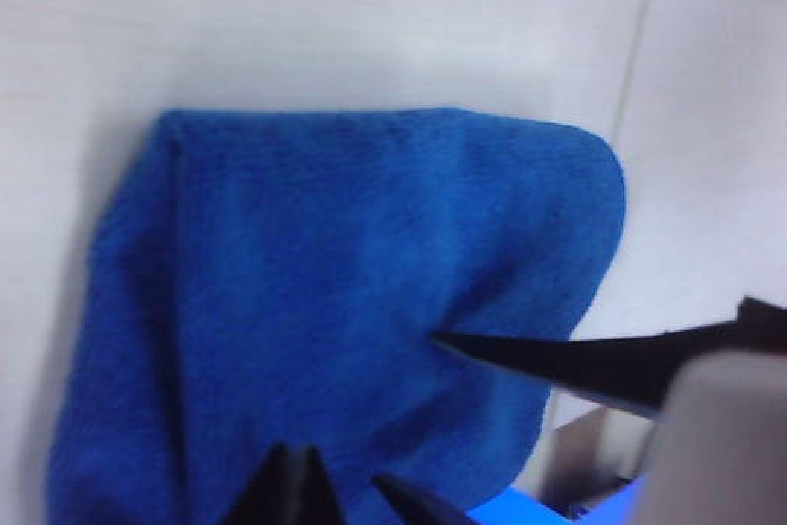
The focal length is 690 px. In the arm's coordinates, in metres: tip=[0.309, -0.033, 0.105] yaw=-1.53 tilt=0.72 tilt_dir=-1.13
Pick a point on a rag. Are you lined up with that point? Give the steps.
Rag: at (318, 268)
Spot straight below the gripper: (119, 295)
Gap right in the image ≈ 0.046 m
Gap up in the image ≈ -0.003 m
Image right, in the arm's axes = (cos(yaw), sin(yaw)) = (cos(-1.53), sin(-1.53)) = (0.041, -0.999)
Image up, in the arm's axes = (-sin(yaw), cos(yaw)) = (0.999, 0.041)
Move = gap right × image right + gap up × image up = 0.046 × (0.041, -0.999) + (-0.003) × (0.999, 0.041) = (-0.001, -0.046) m
Goal = tip + move = (0.309, -0.033) + (-0.001, -0.046) = (0.308, -0.079) m
Length of the move = √((-0.001)² + (-0.046)²) = 0.046 m
Lined up (within 0.02 m)? 0.046 ≥ 0.02, so no
